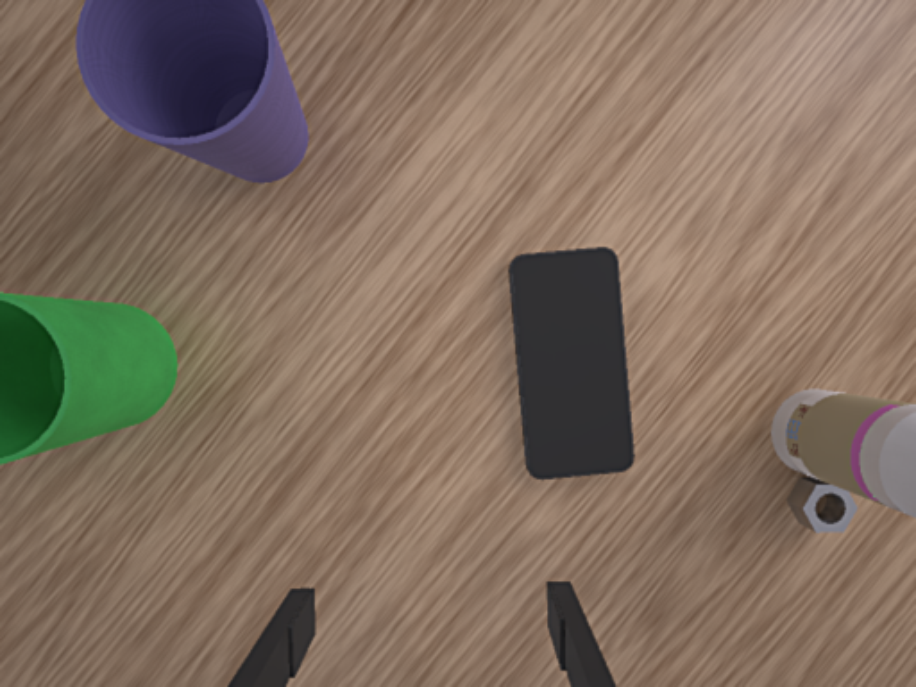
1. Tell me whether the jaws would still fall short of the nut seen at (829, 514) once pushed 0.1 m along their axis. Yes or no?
yes
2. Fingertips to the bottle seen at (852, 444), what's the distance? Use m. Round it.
0.27 m
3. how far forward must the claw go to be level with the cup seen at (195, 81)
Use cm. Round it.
17 cm
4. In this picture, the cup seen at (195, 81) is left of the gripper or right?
left
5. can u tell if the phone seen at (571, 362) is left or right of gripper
right
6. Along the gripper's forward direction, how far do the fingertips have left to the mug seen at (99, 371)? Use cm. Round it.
12 cm
